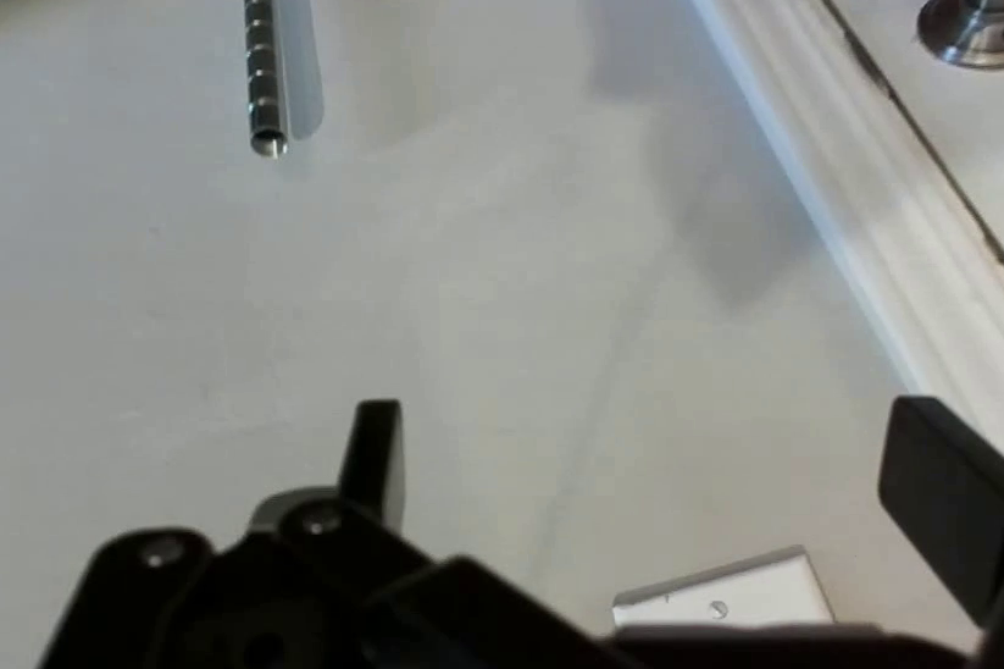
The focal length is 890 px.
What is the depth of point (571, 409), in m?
0.427
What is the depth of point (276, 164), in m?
0.568
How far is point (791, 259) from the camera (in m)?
0.438
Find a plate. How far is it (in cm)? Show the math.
Pixel: (736, 596)
Opposite edges: (620, 594), (820, 585)
Apparent size = √((820 − 620)² + (594 − 585)²) = 200 px
Physical size ≈ 7.9 cm
Distance = focal length × physical size / apparent size = 890 × 7.9 / 200 = 35.2 cm
